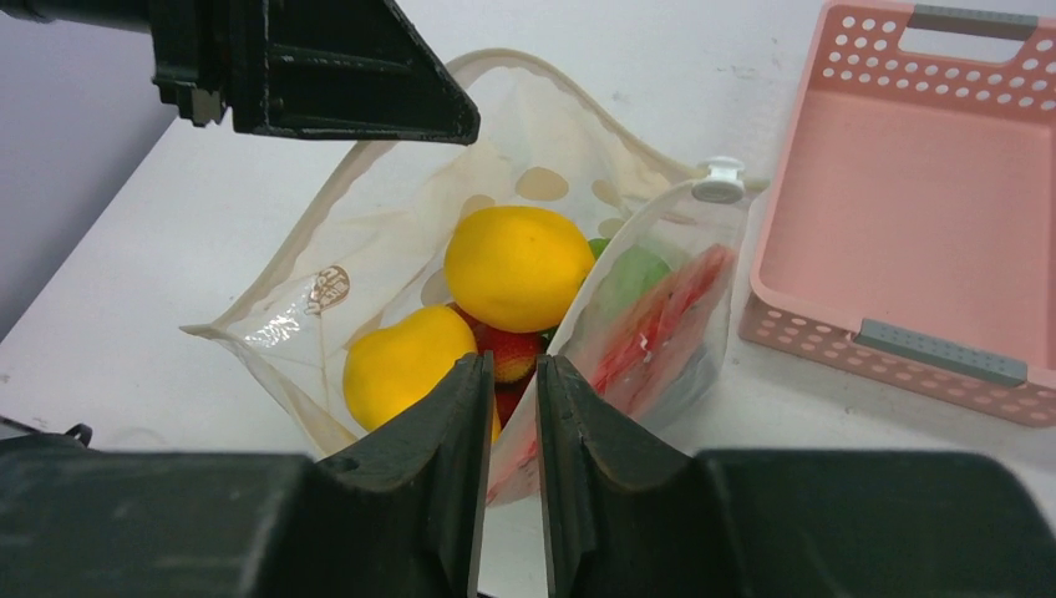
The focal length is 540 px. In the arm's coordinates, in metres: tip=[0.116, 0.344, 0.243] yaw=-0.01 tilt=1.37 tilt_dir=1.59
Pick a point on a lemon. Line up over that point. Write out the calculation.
Lemon: pixel (518, 261)
Spot straight below the gripper: (572, 495)
Gap right in the image ≈ -0.009 m
Gap up in the image ≈ 0.076 m
Image right, in the arm's axes = (cos(yaw), sin(yaw)) = (cos(-0.01), sin(-0.01)) = (1.000, -0.010)
Image up, in the arm's axes = (-sin(yaw), cos(yaw)) = (0.010, 1.000)
Move = gap right · image right + gap up · image up = -0.009 · (1.000, -0.010) + 0.076 · (0.010, 1.000) = (-0.008, 0.076) m
Target = tip + move = (0.116, 0.344) + (-0.008, 0.076) = (0.108, 0.420) m
Length of the move = √((-0.008)² + 0.076²) = 0.076 m
Lined up before the move (within 0.02 m)? 0.076 ≥ 0.02, so no
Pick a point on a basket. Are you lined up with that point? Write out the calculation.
Basket: pixel (903, 268)
Spot straight below the gripper: (572, 495)
Gap right in the image ≈ 0.254 m
Gap up in the image ≈ 0.153 m
Image right, in the arm's axes = (cos(yaw), sin(yaw)) = (cos(-0.01), sin(-0.01)) = (1.000, -0.010)
Image up, in the arm's axes = (-sin(yaw), cos(yaw)) = (0.010, 1.000)
Move = gap right · image right + gap up · image up = 0.254 · (1.000, -0.010) + 0.153 · (0.010, 1.000) = (0.256, 0.150) m
Target = tip + move = (0.116, 0.344) + (0.256, 0.150) = (0.372, 0.494) m
Length of the move = √(0.256² + 0.150²) = 0.297 m
Lined up (within 0.02 m)? 0.297 ≥ 0.02, so no
